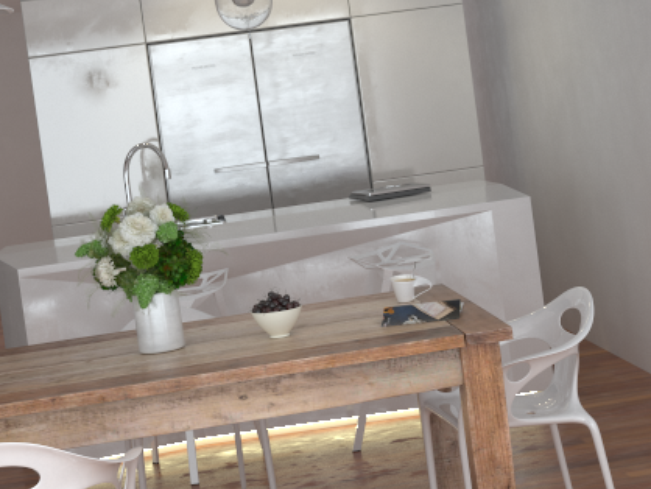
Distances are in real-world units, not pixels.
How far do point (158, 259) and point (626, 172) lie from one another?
282cm

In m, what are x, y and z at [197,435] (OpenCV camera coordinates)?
(-0.53, 0.79, 5.83)

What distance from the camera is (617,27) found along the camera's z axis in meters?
5.84

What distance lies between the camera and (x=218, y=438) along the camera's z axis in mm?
5950

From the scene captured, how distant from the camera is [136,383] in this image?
349 centimetres

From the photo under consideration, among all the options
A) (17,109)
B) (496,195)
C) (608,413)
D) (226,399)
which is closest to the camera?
(226,399)

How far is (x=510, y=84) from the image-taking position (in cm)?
787

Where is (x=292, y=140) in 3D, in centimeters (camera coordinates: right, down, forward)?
(-18, -57, 759)

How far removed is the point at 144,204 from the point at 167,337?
377 mm

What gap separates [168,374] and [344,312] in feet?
2.63

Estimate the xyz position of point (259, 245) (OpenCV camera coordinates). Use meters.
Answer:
(-0.27, 0.00, 5.69)

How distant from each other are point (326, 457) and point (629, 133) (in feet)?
6.22

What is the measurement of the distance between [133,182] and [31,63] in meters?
0.84

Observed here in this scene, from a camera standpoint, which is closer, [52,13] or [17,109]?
[52,13]

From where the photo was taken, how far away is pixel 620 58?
5867 millimetres

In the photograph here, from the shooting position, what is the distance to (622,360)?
255 inches

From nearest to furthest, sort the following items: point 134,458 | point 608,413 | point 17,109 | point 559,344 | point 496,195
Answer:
point 134,458 < point 559,344 < point 608,413 < point 496,195 < point 17,109

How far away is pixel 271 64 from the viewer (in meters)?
7.54

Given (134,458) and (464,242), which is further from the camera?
(464,242)

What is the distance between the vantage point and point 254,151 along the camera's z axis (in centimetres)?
757

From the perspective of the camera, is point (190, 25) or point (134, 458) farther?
point (190, 25)

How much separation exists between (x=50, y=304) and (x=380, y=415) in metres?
1.47

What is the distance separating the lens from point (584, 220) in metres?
6.79
